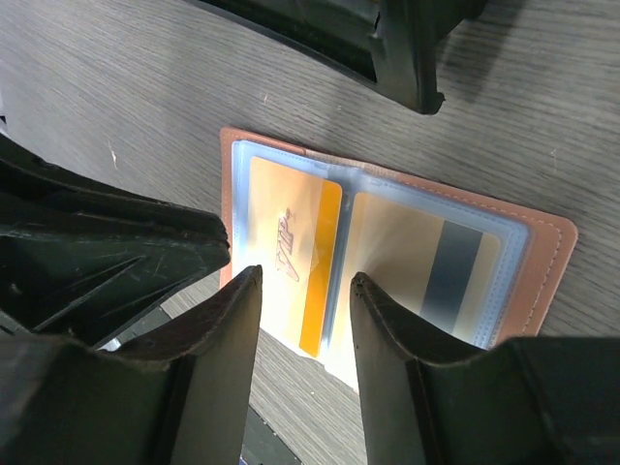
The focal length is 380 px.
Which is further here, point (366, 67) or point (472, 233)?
point (472, 233)

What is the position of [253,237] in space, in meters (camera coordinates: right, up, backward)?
(-0.029, -0.003, -0.192)

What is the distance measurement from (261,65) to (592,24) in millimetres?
124

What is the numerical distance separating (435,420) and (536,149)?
0.088 metres

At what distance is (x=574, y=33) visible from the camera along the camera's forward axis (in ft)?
0.320

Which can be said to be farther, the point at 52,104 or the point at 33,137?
the point at 33,137

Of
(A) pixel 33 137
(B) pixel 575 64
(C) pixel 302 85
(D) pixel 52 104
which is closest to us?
(B) pixel 575 64

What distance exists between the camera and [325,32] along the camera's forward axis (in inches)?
4.18

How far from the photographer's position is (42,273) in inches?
5.55

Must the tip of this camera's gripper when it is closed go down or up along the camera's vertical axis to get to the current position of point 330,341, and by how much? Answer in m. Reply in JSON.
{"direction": "down", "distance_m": 0.032}

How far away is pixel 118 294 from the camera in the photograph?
161mm

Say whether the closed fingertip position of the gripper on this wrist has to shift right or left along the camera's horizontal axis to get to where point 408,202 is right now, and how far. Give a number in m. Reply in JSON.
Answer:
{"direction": "right", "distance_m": 0.037}

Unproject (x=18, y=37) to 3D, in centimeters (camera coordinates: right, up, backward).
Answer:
(-29.6, 19.7, -38.1)

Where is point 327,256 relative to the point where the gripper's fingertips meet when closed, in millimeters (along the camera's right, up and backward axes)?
(10, 8, -12)

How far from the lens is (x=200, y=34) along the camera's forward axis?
0.196m

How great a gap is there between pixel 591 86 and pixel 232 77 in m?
0.148

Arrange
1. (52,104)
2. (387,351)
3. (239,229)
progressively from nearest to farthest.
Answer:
(387,351), (239,229), (52,104)

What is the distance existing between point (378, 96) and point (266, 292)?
0.357ft

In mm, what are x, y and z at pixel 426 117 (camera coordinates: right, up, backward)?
(39, 39, -128)

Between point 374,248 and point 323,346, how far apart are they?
2.31 inches

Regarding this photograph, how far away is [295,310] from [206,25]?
0.149 metres

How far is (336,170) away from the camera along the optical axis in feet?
0.494

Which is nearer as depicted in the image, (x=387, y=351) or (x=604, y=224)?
(x=387, y=351)

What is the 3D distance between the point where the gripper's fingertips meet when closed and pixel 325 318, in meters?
0.031

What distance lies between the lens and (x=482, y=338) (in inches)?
4.97

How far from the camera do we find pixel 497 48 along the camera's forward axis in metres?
0.110

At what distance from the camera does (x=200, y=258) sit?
167mm
